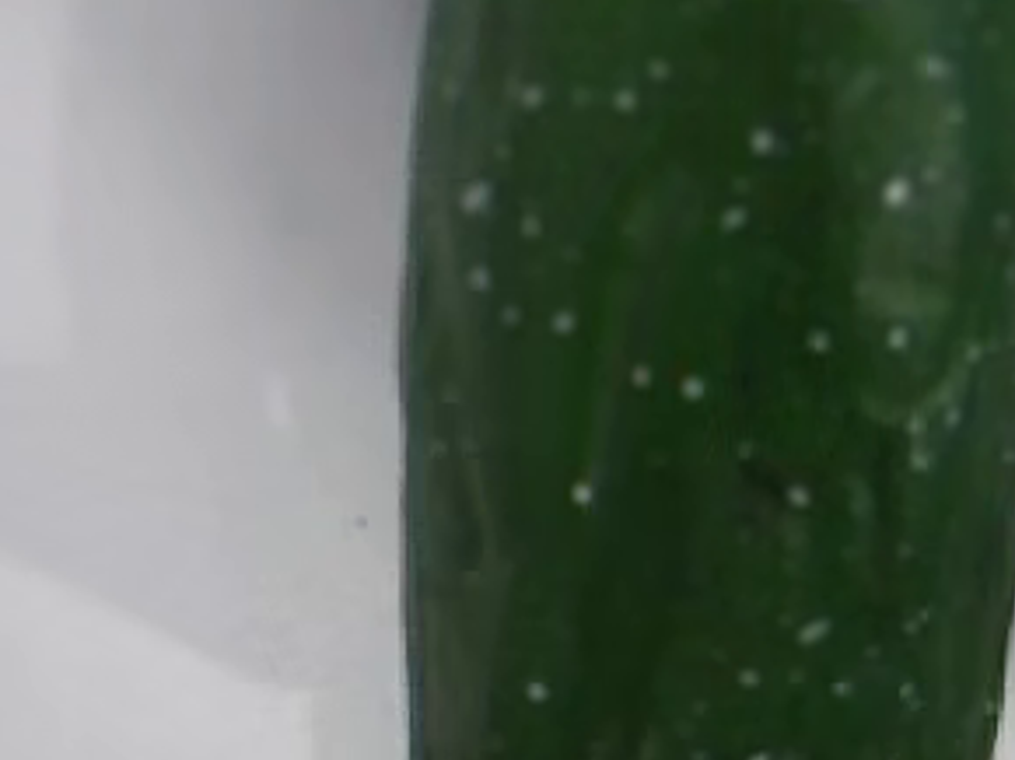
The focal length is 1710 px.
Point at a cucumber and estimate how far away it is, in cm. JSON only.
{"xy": [768, 47], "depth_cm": 9.1}
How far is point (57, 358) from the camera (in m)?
0.138
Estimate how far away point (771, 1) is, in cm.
9.0
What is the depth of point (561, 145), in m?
0.095
